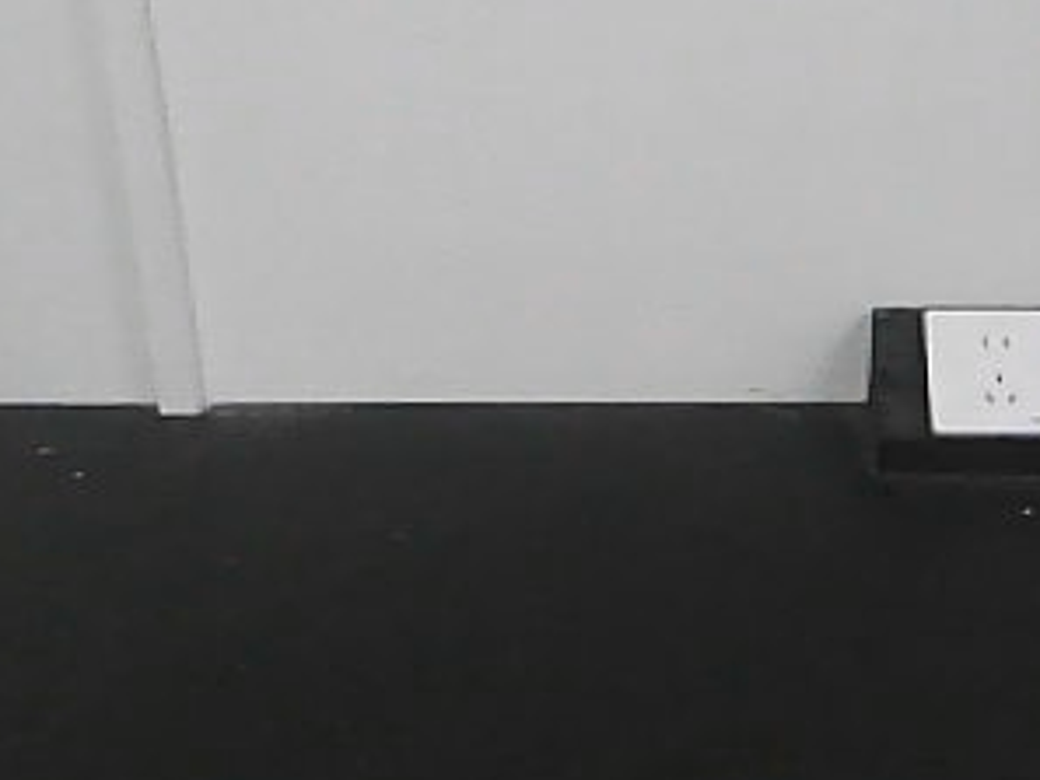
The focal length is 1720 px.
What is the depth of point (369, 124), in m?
1.021
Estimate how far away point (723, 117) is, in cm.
102.8
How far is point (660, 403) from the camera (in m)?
1.105
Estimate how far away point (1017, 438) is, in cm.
101.3
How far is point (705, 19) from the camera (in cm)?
100.3
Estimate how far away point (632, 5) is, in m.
0.996
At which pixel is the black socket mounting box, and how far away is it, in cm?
(961, 390), 102.7 cm
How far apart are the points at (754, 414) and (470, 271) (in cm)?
19.9
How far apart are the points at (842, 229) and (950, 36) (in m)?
0.135
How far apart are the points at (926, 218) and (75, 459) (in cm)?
54.2
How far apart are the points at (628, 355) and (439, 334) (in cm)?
11.9
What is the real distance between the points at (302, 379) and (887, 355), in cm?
37.1
